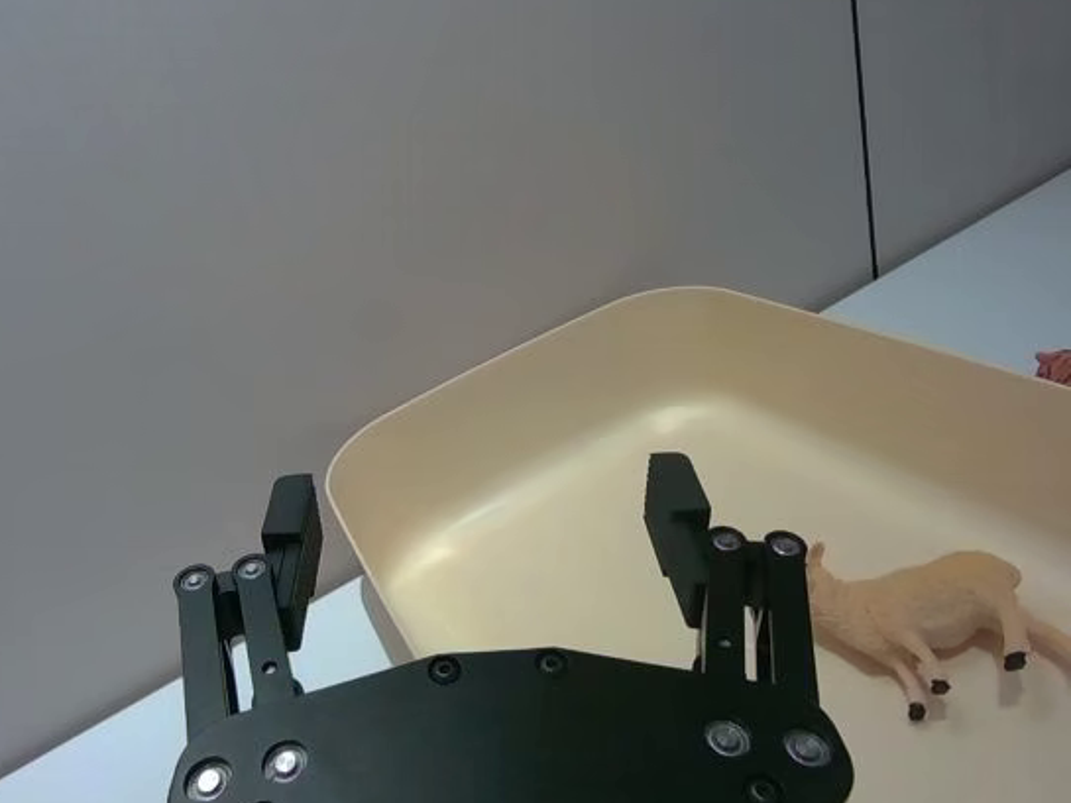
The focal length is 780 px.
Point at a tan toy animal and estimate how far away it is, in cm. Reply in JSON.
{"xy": [924, 609], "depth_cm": 26.9}
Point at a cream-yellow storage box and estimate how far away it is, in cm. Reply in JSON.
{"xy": [462, 442], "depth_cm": 42.3}
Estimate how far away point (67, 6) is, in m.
0.298
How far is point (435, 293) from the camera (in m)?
0.405
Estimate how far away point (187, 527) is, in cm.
37.4
